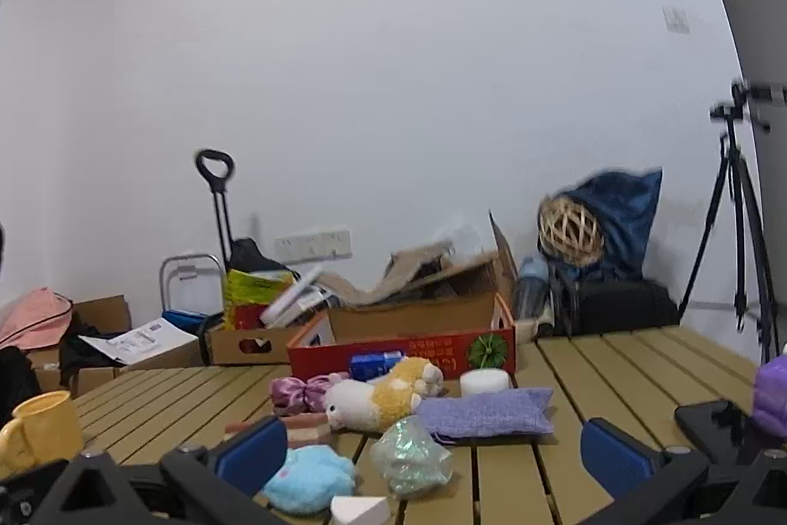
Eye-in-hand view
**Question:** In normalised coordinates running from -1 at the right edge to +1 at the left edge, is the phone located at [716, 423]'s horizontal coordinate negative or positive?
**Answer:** Negative

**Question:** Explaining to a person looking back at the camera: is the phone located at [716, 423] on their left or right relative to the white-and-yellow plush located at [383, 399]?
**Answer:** Left

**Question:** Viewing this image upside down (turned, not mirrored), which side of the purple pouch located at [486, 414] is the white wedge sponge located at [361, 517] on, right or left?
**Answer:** Right

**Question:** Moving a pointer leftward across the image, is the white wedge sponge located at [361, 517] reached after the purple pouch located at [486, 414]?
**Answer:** Yes

